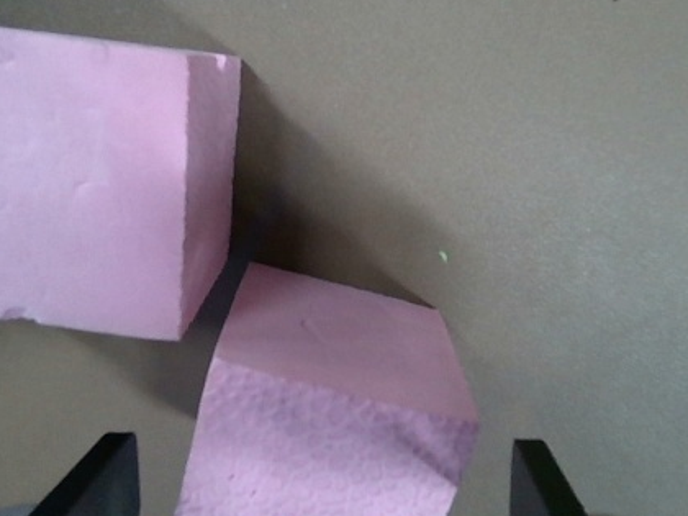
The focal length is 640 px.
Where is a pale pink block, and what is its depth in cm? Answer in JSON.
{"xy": [53, 171], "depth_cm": 12.3}
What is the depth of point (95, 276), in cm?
12.9
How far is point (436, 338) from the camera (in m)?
0.174
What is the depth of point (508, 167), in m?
0.185
